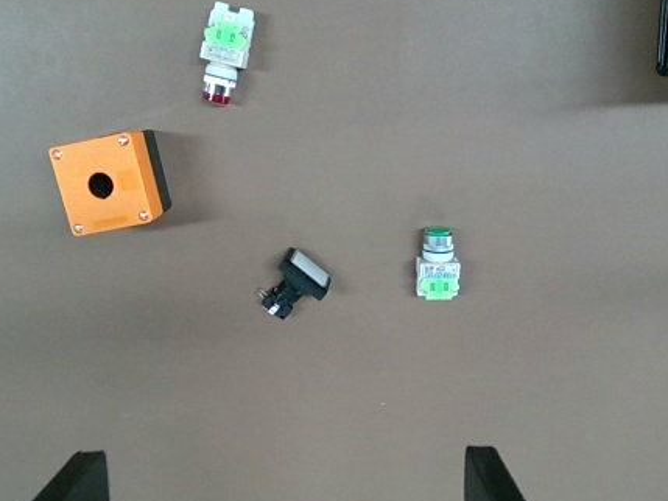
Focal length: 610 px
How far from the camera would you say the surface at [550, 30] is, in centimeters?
52.9 centimeters
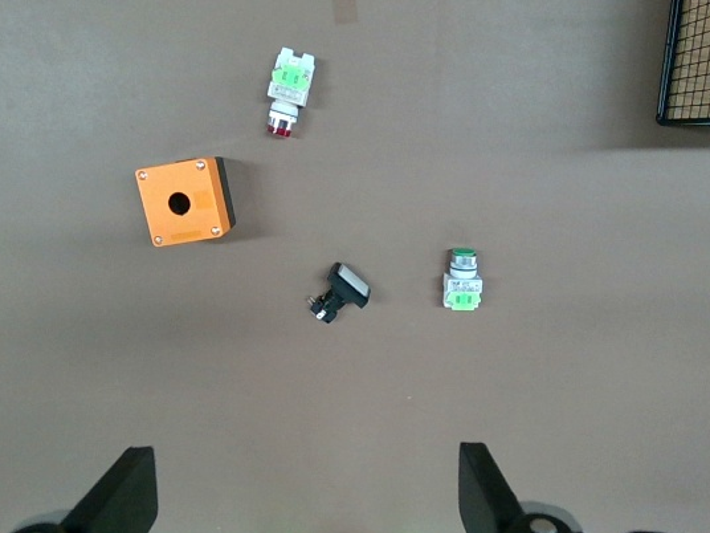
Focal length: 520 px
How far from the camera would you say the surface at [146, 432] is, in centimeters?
62.9 centimeters
